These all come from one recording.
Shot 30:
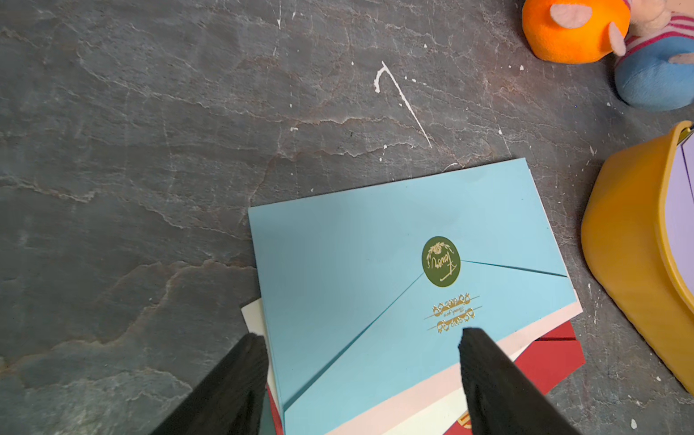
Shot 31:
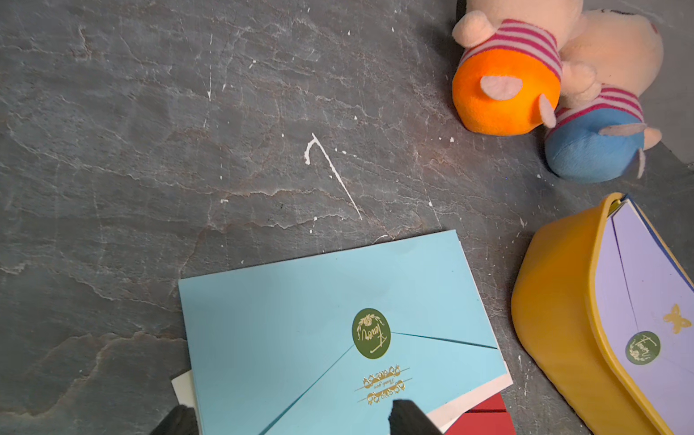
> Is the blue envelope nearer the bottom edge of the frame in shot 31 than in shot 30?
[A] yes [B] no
A
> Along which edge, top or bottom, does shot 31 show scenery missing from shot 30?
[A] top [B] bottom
A
